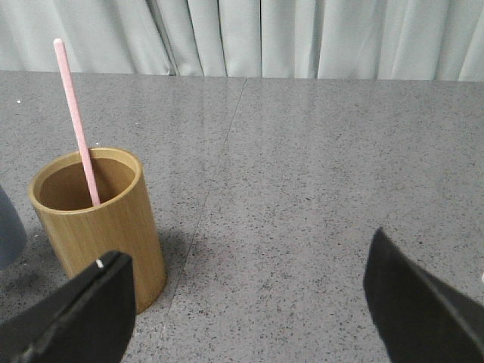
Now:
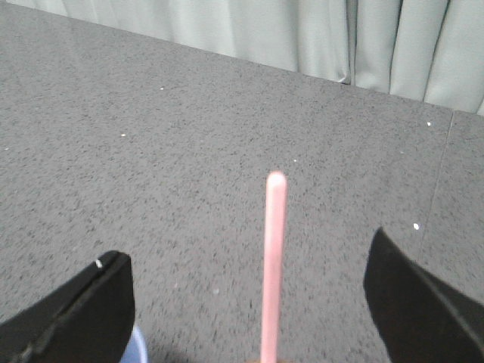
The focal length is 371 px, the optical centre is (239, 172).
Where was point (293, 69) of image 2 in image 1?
[132, 72]
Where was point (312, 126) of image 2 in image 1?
[149, 103]
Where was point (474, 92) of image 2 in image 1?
[254, 62]
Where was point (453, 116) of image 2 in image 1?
[246, 81]
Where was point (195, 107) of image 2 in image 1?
[51, 108]
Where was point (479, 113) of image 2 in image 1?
[263, 76]
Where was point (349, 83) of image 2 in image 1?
[174, 74]
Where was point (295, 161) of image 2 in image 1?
[136, 124]
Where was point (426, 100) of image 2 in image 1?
[228, 75]
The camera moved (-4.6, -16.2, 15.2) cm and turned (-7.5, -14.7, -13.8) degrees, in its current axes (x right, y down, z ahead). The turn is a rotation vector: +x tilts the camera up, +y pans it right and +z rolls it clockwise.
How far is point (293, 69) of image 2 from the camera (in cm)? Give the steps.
Match in image 1: (132, 72)
Lens distortion: small
With the camera's turn undone = (132, 72) rotated by (7.5, 14.7, 13.8) degrees = (259, 10)
Parallax in y = 10 - 69 = -59 px
Pixels from centre = 10 - 172 = -162 px
Depth = (focal length * move down - pixels from centre * move ahead) / parallax = (371 * (-16.2) - (-162) * 15.2) / (-59) = (-6010.2 - (-2462.4)) / (-59) = -3547.8 / (-59) = 60.1 cm
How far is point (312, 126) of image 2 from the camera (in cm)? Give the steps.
Match in image 1: (149, 103)
Lens distortion: small
With the camera's turn undone = (149, 103) rotated by (7.5, 14.7, 13.8) degrees = (269, 45)
Parallax in y = 45 - 126 = -81 px
Pixels from centre = 45 - 172 = -127 px
Depth = (focal length * move down - pixels from centre * move ahead) / parallax = (371 * (-16.2) - (-127) * 15.2) / (-81) = (-6010.2 - (-1930.4)) / (-81) = -4079.8 / (-81) = 50.4 cm
